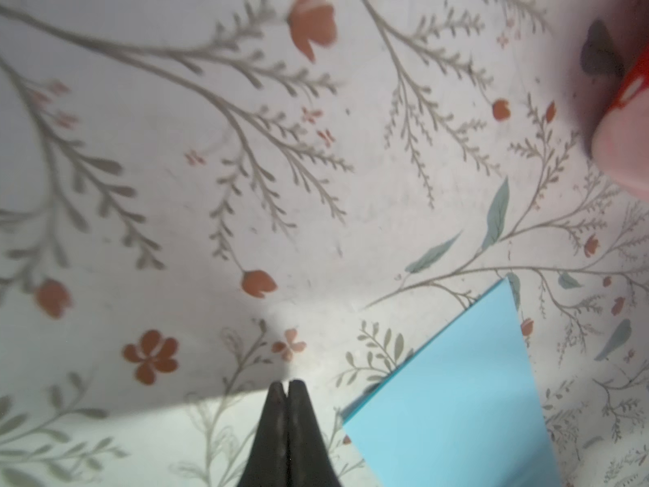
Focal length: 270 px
Depth estimate for the paper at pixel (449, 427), please. Reply in plain English.
Answer:
Relative to the camera, the paper sits at a depth of 0.139 m.
How should I move — left/right, up/down — so the gripper aims at the paper? Reply in plain English.
Answer:
Pointing the fingers straight at the paper calls for a shift of 0.083 m right and 0.055 m down.
